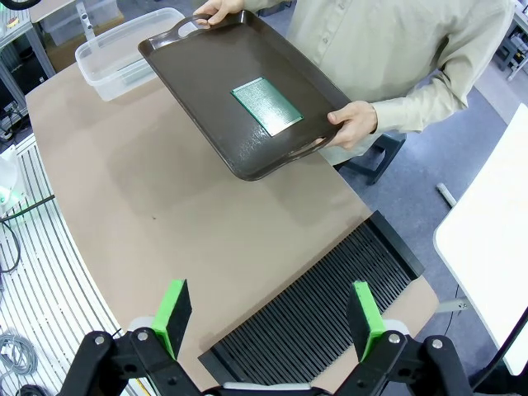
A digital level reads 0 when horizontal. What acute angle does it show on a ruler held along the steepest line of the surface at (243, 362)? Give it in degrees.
2

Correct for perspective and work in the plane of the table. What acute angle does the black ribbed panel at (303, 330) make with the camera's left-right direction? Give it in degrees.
39

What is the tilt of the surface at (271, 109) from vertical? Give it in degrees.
86

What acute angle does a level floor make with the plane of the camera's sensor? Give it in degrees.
23

